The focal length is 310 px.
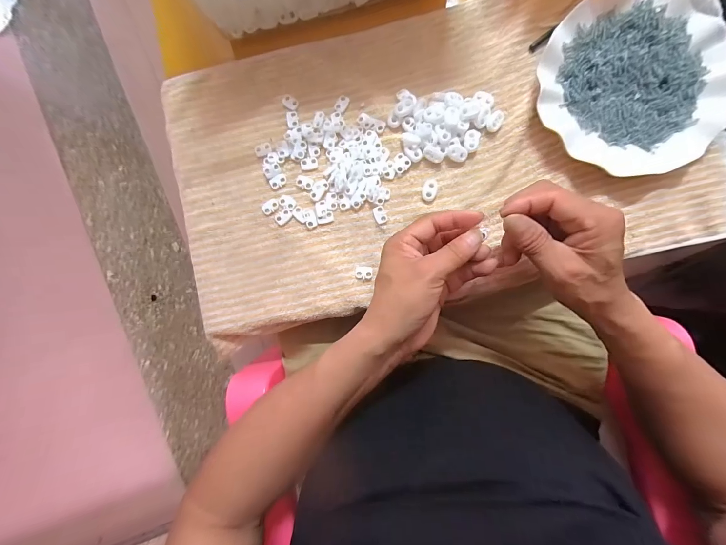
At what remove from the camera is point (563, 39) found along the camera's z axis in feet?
1.022

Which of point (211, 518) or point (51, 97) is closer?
point (211, 518)

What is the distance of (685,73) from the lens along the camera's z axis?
0.308m

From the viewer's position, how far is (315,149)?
0.339 metres

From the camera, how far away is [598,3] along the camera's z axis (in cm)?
30.9

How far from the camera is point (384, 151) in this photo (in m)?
0.335

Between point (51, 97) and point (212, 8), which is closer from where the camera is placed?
point (212, 8)

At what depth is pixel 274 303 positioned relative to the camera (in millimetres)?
339

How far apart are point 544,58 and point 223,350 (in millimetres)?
462

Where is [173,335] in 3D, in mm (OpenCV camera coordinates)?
(-526, 175, 863)

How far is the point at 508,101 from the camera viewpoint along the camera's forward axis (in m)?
0.334

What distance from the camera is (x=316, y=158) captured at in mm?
340

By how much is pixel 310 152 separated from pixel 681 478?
19.00 inches

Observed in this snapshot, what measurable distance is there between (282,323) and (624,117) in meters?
0.417

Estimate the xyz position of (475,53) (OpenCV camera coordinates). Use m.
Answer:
(0.123, -0.237, 0.336)

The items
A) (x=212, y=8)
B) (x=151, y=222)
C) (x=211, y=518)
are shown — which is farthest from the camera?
(x=151, y=222)

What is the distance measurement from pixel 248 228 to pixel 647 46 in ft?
1.475

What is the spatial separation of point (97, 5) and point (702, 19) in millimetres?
1338

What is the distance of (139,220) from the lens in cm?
87.4

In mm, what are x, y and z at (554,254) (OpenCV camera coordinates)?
(151, -14, 245)

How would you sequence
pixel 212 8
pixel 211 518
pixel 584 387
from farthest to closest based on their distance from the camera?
pixel 584 387 > pixel 212 8 > pixel 211 518

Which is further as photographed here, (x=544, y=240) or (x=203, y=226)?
(x=203, y=226)

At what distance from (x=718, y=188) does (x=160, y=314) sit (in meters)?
1.090
